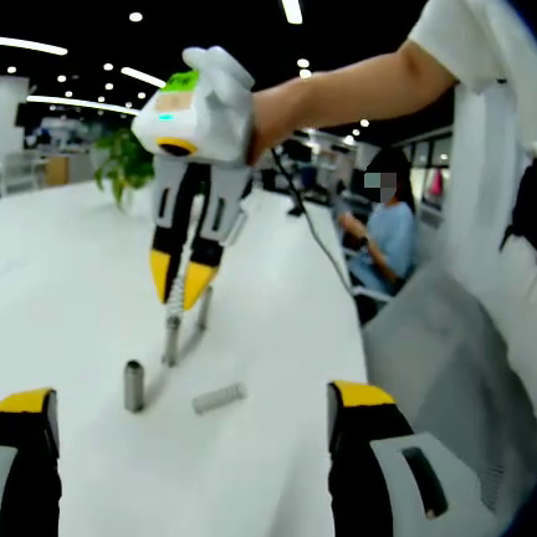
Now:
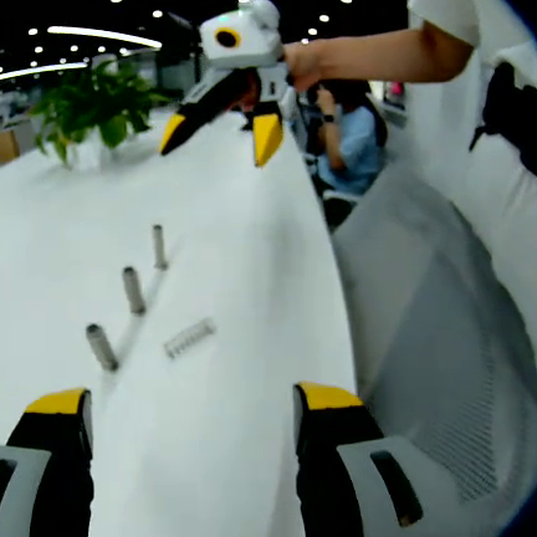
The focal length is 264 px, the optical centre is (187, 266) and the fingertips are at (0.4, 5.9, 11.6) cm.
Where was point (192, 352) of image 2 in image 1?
[220, 413]
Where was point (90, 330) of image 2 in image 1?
[129, 365]
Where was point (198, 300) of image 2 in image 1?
[232, 365]
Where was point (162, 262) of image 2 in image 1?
[202, 323]
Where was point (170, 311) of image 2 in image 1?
[203, 370]
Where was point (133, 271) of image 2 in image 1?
[177, 322]
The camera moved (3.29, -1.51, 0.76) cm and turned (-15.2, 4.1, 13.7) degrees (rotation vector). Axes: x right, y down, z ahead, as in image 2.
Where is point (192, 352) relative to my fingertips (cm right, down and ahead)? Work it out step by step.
Match in image 1: (220, 413)
Lens distortion: too large to triangulate
Depth: about 23.6 cm
Right of the camera: about 0.4 cm
Down from the camera: about 8.0 cm
From the fingertips = (right, down, depth) - fingertips = (0.4, 8.0, 23.6) - (0.4, 5.9, 11.6) = (0.0, 2.1, 12.0) cm
Between the fingers? no
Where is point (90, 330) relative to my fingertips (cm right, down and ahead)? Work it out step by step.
Match in image 1: (129, 365)
Lens distortion: too large to triangulate
Depth: about 19.2 cm
Right of the camera: about -7.6 cm
Down from the camera: about 4.9 cm
From the fingertips = (right, down, depth) - fingertips = (-7.6, 4.9, 19.2) - (0.4, 5.9, 11.6) = (-8.0, -1.0, 7.6) cm
Between the fingers? no
